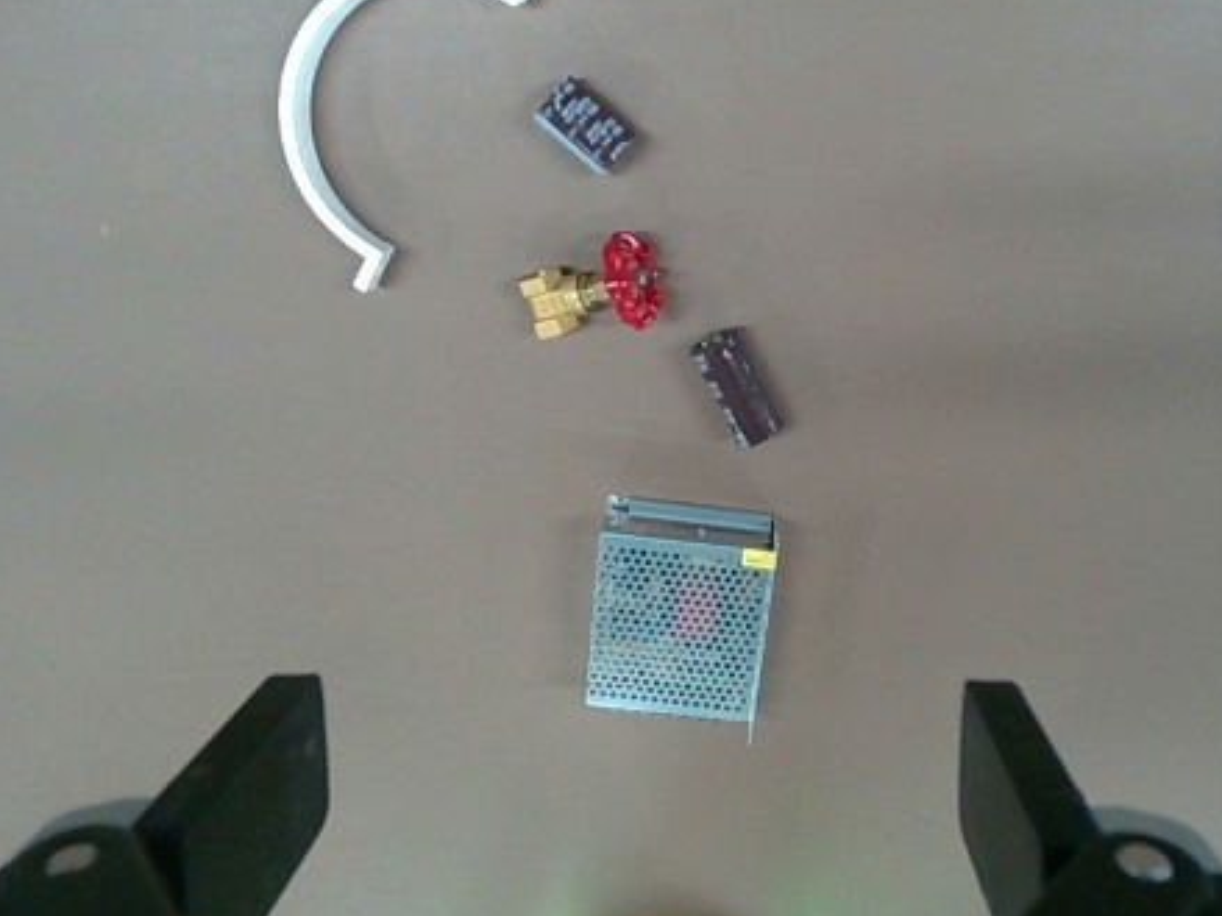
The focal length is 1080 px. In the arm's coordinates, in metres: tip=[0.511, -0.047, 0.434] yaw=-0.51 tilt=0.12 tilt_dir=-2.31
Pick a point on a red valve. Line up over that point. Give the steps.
Red valve: pixel (630, 263)
Going straight down, the gripper lands at: (713, 282)
Offset right in the picture ≈ -0.042 m
Offset up in the picture ≈ 0.017 m
Picture right, in the arm's axes = (cos(yaw), sin(yaw)) = (cos(-0.51), sin(-0.51)) = (0.873, -0.488)
Picture up, in the arm's axes = (-sin(yaw), cos(yaw)) = (0.488, 0.873)
Move = offset right · picture right + offset up · picture up = -0.042 · (0.873, -0.488) + 0.017 · (0.488, 0.873) = (-0.028, 0.035) m
Goal = tip + move = (0.511, -0.047) + (-0.028, 0.035) = (0.483, -0.012) m
Distance to move = √((-0.028)² + 0.035²) = 0.045 m
Lined up already (within 0.02 m)? 0.045 ≥ 0.02, so no
